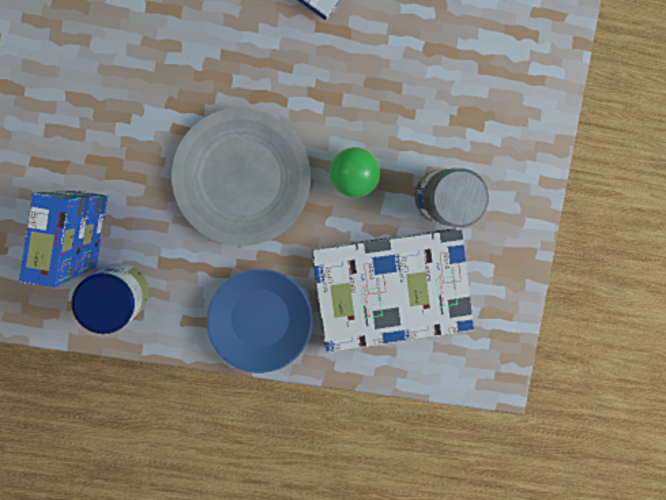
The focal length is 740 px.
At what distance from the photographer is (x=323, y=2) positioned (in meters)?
0.957

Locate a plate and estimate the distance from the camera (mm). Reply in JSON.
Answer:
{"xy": [259, 320], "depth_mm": 1012}

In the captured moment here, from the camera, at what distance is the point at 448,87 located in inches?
39.69

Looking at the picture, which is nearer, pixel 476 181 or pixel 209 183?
pixel 476 181

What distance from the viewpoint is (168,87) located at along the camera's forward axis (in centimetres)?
97.7

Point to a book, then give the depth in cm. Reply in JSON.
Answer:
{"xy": [392, 289], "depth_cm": 99.3}

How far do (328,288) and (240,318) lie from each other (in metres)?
0.130

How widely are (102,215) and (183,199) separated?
10.6 centimetres

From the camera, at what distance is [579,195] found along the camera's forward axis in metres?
1.734

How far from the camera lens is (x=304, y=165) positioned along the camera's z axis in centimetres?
98.7

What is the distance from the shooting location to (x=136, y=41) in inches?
38.14

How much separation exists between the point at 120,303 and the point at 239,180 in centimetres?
22.7

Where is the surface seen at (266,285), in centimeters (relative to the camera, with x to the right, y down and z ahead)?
(-9.0, 4.8, 100.4)

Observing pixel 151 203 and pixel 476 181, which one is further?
pixel 151 203

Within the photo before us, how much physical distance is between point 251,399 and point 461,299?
0.845 metres

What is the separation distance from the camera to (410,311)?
99.8cm

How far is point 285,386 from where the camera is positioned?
1.718 meters

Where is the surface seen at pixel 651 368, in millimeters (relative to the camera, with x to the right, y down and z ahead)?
(773, 287, 1789)
